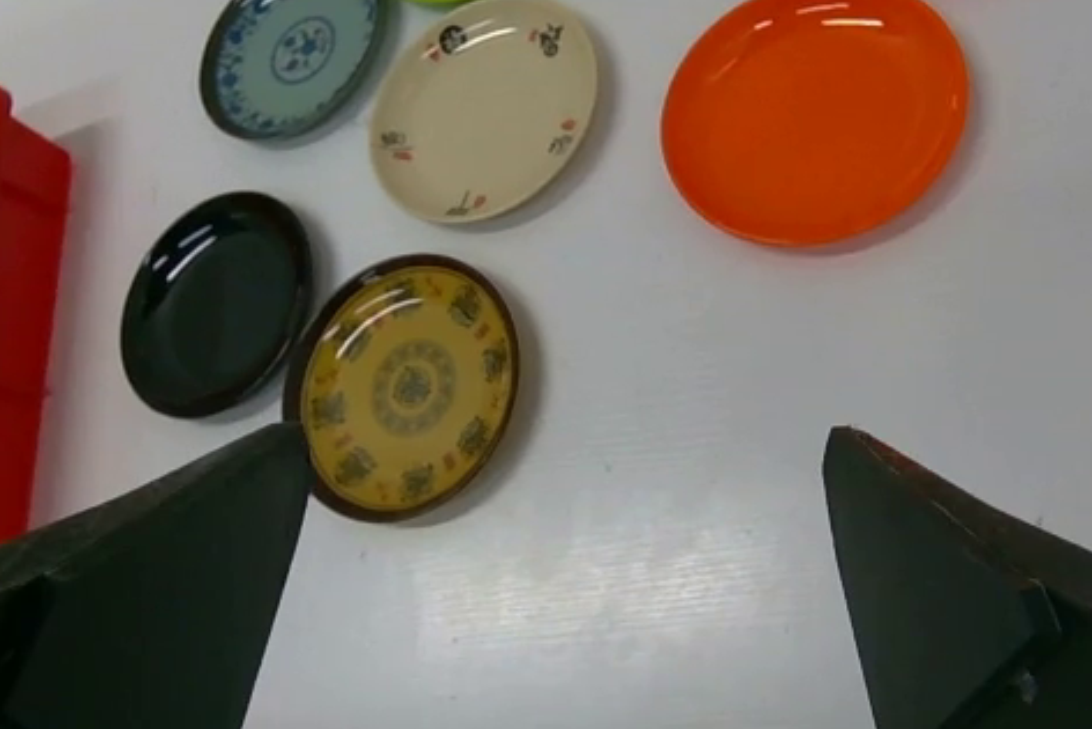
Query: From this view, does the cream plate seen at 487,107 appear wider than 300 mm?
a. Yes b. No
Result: b
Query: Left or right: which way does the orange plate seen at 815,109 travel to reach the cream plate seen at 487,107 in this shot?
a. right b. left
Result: b
